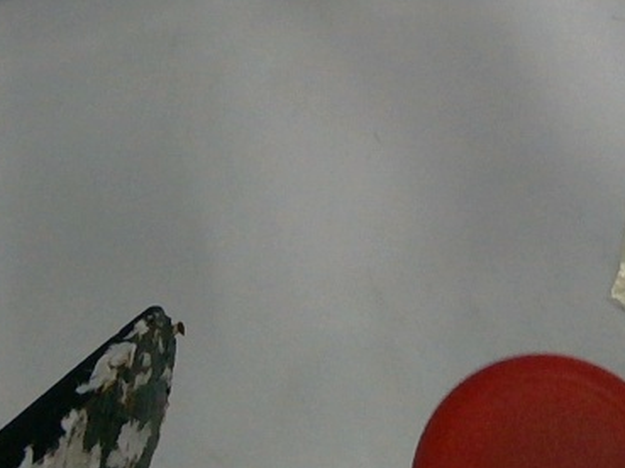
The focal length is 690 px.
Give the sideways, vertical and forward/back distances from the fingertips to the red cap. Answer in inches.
right 0.4in, then down 0.3in, then back 0.7in

